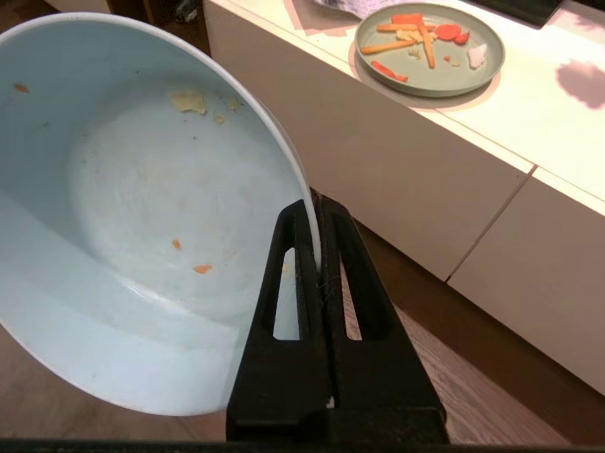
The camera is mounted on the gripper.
Work out how far the spot at x=594, y=354 is from the camera's viewpoint.
~58.4 cm

Estimate the true distance between the spot at x=594, y=354 and the spot at x=518, y=205.
~25.9 cm

If you measured straight from the spot at x=254, y=73 to the spot at x=570, y=89 with a ruler, what would you get?
~46.9 cm

Along the viewing direction, how far away is the spot at x=342, y=148?
~67.7 cm

